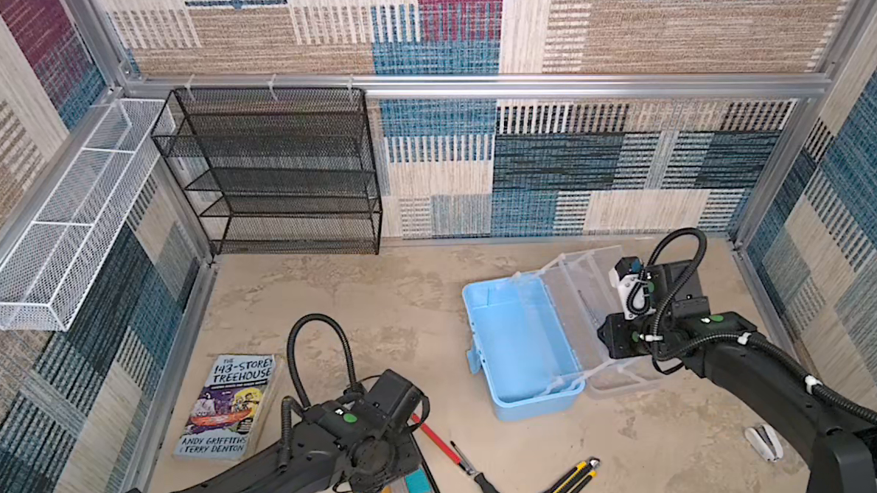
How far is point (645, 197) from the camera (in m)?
1.201
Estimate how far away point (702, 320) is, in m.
0.665
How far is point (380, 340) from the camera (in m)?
1.075
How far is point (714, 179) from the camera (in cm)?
116.3
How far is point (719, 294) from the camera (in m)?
1.147
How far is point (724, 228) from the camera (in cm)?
126.8
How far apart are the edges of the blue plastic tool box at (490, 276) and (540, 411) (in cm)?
28.9
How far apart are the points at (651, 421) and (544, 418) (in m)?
0.185
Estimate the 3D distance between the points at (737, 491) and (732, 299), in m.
0.429
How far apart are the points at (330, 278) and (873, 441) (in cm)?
94.8
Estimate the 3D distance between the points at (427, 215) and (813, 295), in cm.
76.9
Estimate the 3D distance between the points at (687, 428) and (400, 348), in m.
0.527
